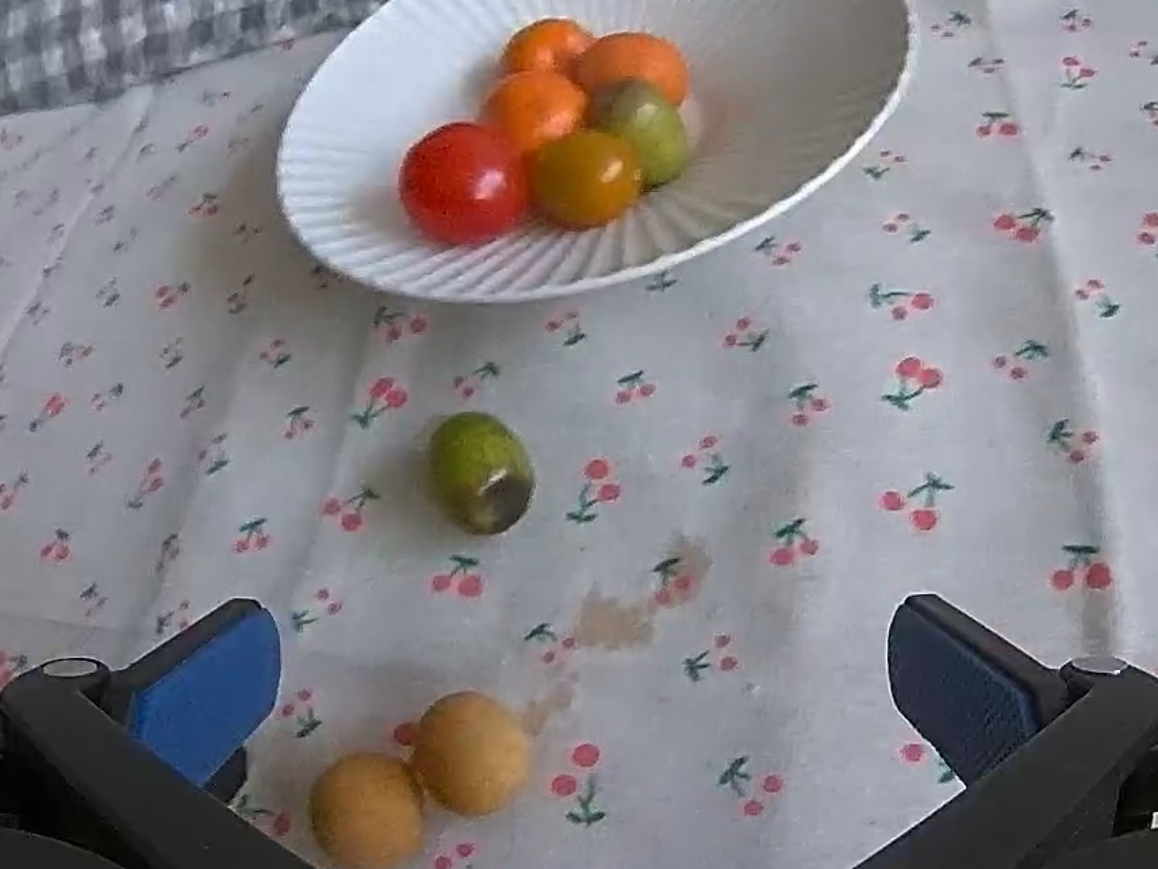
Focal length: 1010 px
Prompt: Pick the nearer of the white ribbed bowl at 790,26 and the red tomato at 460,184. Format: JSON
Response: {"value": "red tomato"}

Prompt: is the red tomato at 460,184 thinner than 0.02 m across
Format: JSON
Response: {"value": false}

